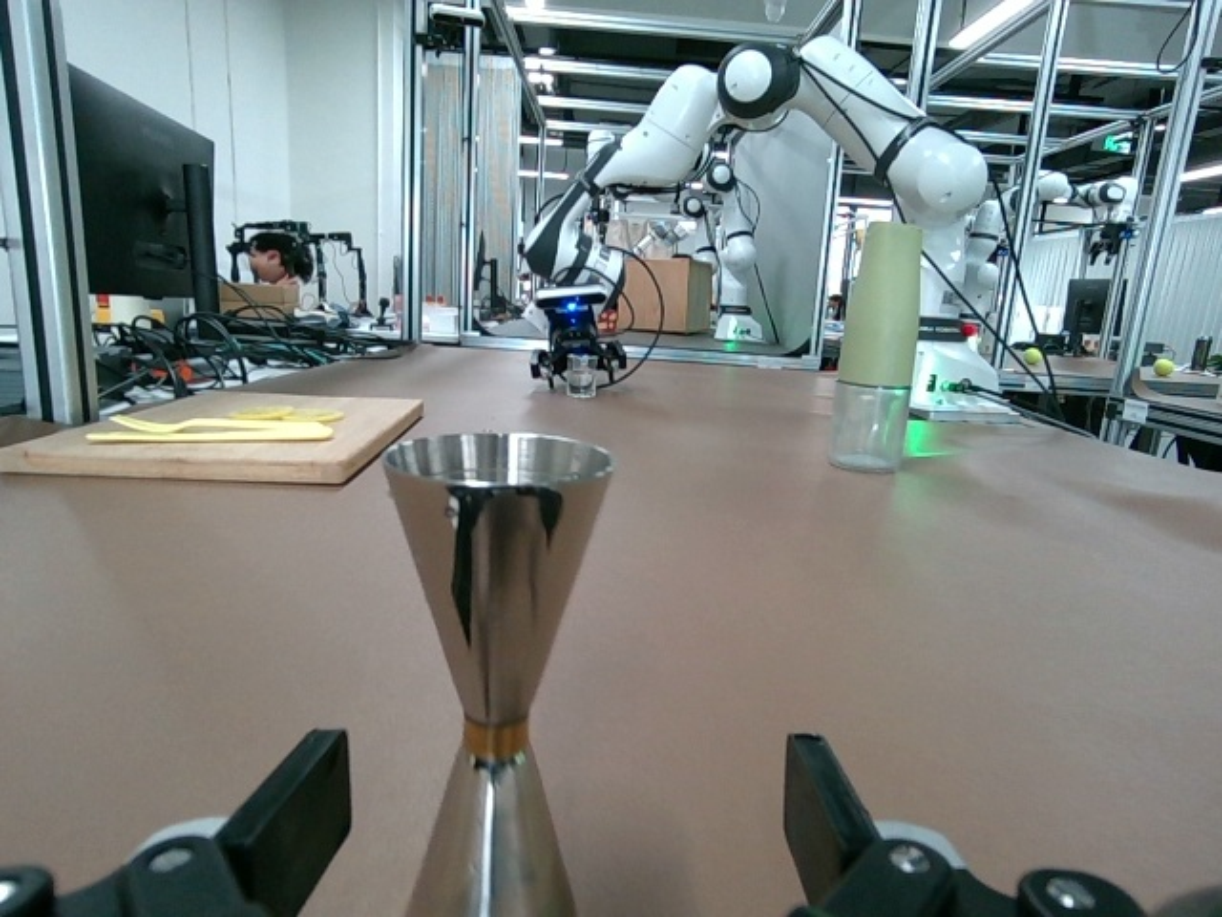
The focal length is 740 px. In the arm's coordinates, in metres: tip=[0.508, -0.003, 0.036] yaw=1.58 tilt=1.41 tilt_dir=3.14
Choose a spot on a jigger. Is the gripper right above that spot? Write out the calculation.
Jigger: at (495, 667)
Going straight down, the gripper lands at: (570, 746)
Offset right in the picture ~ -0.015 m
Offset up in the picture ~ -0.012 m (measured in the arm's xy plane; from this camera angle, the point appears above the landing spot)
Picture right, in the arm's axes = (cos(yaw), sin(yaw)) = (cos(1.58), sin(1.58)) = (-0.009, 1.000)
Picture up, in the arm's axes = (-sin(yaw), cos(yaw)) = (-1.000, -0.009)
Move = offset right * picture right + offset up * picture up = -0.015 * (-0.009, 1.000) + (-0.012) * (-1.000, -0.009) = (0.012, -0.015) m
Target = tip + move = (0.508, -0.003) + (0.012, -0.015) = (0.520, -0.018) m
Distance to move = sqrt(0.012**2 + (-0.015)**2) = 0.019 m
Lined up (within 0.02 m)? 0.019 < 0.02, so yes
